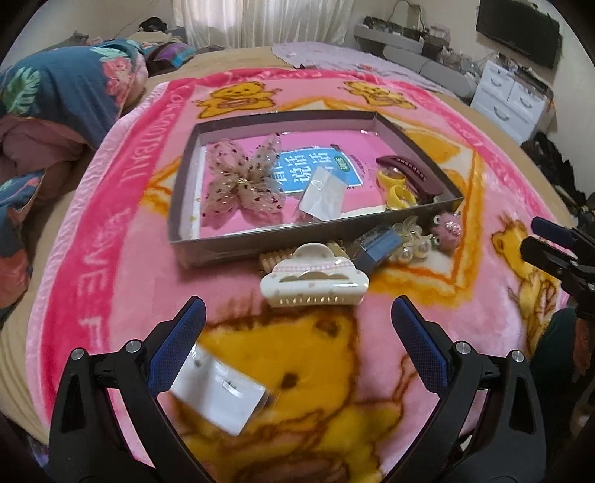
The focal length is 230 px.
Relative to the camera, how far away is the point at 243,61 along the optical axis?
0.799 meters

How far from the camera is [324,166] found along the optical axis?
27.7 centimetres

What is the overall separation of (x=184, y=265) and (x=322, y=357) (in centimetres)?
13.5

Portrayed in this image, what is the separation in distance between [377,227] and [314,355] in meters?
0.115

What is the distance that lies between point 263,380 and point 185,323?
0.265ft

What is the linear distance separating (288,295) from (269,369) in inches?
2.18

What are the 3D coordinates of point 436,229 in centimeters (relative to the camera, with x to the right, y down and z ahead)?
(14.4, -0.7, 20.6)

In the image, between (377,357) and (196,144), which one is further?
(196,144)

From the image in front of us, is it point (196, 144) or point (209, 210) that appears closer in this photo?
point (209, 210)

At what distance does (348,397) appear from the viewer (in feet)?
0.414

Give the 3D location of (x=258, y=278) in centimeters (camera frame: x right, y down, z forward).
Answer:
(-3.1, 3.4, 18.6)

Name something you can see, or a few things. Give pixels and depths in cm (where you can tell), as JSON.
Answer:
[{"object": "dotted bow", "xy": [242, 182], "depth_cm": 22.3}, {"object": "clear packet", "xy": [322, 199]}, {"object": "maroon hair clip", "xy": [413, 177], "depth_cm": 24.7}, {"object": "shallow grey box", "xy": [223, 247], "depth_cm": 17.2}, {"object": "white card packet", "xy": [219, 390], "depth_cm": 11.3}]

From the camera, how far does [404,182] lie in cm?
25.0

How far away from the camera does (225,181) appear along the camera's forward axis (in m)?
0.214

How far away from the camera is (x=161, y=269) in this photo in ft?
0.611

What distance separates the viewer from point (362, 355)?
14.5 centimetres

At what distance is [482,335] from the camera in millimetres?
149

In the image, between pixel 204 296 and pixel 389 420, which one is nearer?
pixel 389 420
